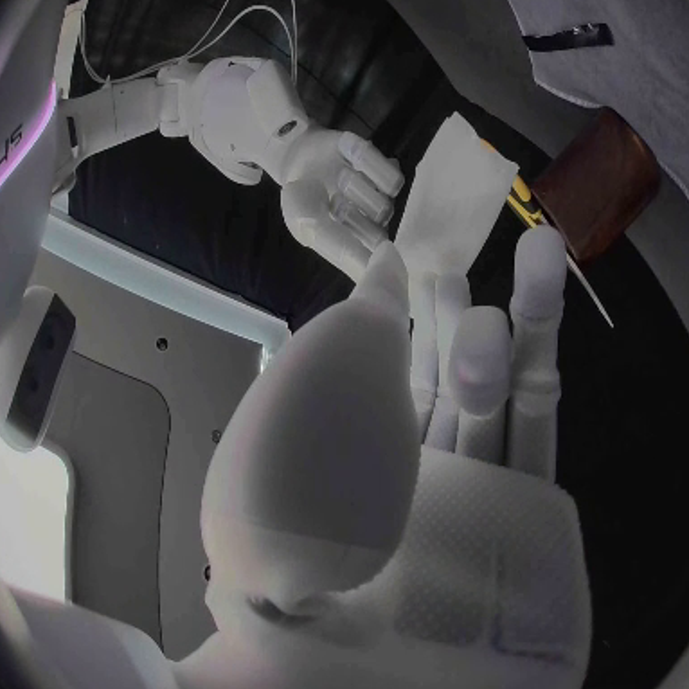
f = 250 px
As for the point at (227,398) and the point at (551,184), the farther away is the point at (227,398).
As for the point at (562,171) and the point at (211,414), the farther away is the point at (211,414).
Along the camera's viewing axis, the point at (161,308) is 4.3 feet out.
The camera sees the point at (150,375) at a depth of 3.9 feet.
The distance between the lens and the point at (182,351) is 4.4 feet.
